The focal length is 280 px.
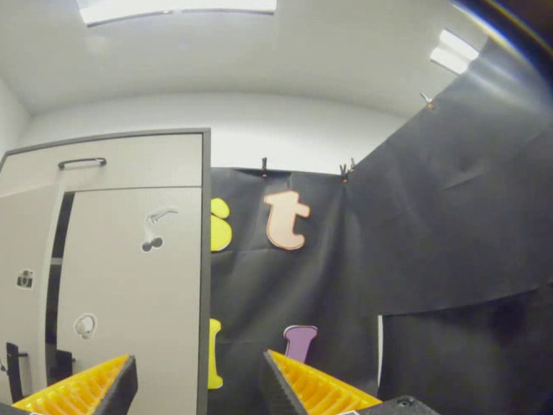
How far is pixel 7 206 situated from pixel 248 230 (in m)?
0.779

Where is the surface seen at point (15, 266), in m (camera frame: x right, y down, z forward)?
(-0.452, 0.100, 0.291)

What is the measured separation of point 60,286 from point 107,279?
9.0 centimetres

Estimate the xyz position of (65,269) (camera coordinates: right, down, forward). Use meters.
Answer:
(-0.335, 0.105, 0.320)

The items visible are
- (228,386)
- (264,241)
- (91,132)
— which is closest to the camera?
(228,386)

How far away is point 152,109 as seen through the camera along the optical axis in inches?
66.92

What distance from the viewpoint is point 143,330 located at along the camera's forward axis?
1.020 feet

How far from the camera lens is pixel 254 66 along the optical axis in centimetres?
178.2

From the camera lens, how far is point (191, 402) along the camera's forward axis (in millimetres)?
278

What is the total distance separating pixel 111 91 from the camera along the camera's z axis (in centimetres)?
168.7

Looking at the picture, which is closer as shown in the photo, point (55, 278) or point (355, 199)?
point (55, 278)

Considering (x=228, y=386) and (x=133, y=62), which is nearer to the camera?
(x=228, y=386)

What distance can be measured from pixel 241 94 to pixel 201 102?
33.4 centimetres

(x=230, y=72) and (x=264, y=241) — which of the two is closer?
(x=264, y=241)

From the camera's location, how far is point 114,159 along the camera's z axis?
1.459 feet

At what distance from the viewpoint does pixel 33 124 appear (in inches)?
56.82

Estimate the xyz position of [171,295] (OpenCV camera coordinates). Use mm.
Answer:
(-151, 147, 349)

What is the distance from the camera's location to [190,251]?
39.0 cm

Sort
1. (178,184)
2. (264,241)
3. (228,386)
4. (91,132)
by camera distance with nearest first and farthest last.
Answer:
1. (178,184)
2. (228,386)
3. (264,241)
4. (91,132)

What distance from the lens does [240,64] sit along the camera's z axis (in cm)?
174.2

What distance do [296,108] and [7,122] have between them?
2.220 meters

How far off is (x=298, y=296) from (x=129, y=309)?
657 mm

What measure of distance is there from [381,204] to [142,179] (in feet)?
2.667
